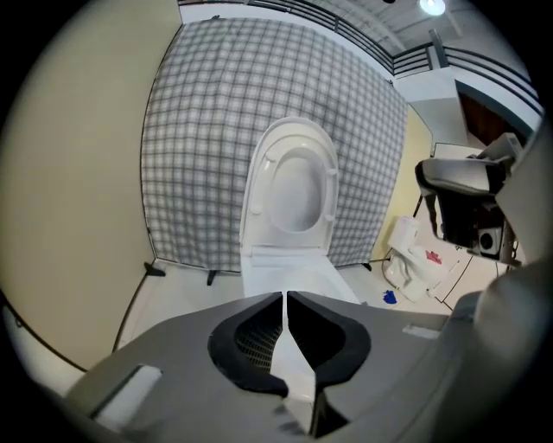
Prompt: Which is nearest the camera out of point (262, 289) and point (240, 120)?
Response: point (262, 289)

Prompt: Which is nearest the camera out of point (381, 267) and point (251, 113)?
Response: point (251, 113)

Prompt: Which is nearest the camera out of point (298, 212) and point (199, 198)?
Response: point (298, 212)

